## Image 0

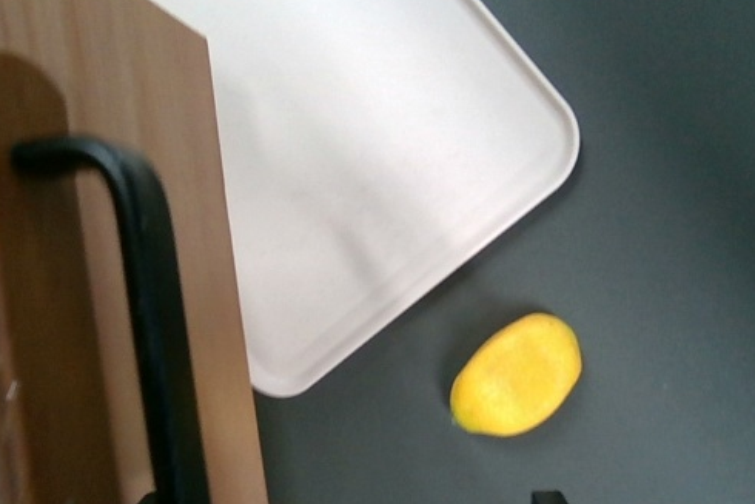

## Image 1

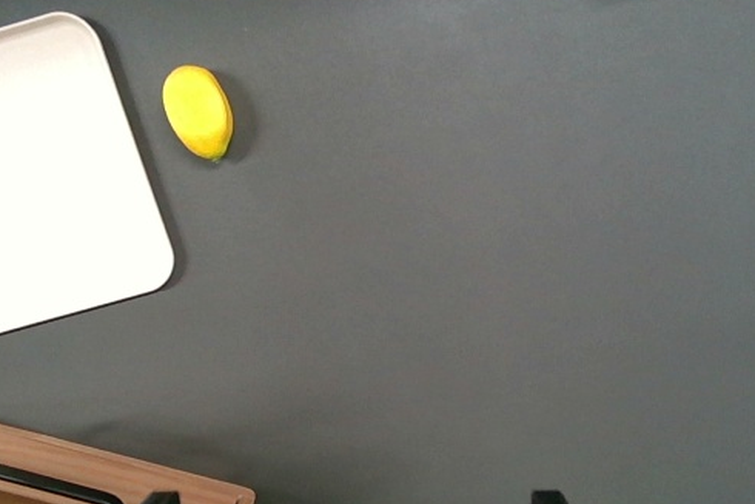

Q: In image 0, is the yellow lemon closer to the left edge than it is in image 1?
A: no
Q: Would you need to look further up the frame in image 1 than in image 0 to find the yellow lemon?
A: yes
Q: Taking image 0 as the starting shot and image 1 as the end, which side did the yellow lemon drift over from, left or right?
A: right
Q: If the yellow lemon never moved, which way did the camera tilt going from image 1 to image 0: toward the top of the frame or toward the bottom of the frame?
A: toward the top of the frame
